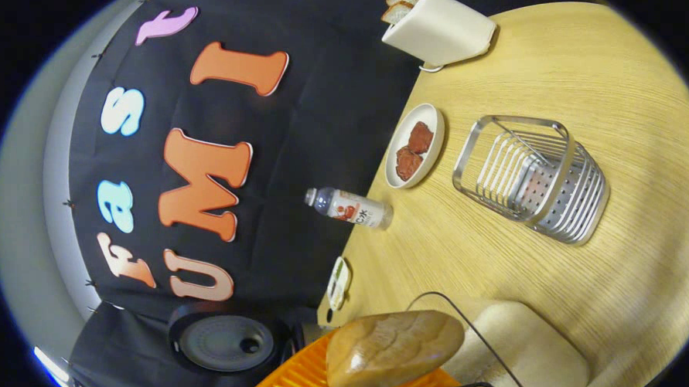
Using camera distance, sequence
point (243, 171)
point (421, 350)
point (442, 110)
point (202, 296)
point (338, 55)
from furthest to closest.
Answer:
point (202, 296)
point (243, 171)
point (338, 55)
point (442, 110)
point (421, 350)

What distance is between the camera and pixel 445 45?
13.10 inches

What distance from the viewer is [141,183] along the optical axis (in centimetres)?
63.9

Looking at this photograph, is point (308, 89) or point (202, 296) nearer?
point (308, 89)

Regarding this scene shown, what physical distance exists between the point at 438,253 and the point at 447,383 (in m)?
0.287

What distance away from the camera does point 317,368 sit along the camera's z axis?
83 millimetres

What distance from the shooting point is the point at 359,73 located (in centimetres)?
63.2

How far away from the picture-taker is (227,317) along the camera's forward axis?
1.155ft

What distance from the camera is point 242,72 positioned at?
587 mm

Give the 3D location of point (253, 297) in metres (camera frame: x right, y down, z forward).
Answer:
(-0.372, 0.463, 0.861)

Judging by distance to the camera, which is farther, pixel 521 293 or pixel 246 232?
pixel 246 232

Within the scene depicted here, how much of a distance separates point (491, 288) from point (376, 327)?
0.212 metres

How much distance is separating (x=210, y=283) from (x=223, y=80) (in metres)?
0.813

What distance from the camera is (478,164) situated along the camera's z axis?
30.8cm

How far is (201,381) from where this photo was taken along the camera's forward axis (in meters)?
0.637

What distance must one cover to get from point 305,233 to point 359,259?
0.754 feet

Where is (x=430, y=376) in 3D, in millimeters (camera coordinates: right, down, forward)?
(36, 87, 73)

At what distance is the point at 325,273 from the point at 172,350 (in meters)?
0.647

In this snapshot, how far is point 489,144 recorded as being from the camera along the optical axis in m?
0.293

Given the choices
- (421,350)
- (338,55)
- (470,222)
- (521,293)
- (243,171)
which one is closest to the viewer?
(421,350)

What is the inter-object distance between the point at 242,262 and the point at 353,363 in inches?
33.49

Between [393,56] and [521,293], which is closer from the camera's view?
[521,293]

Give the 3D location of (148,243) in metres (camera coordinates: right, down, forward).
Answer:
(-0.754, 0.187, 0.706)
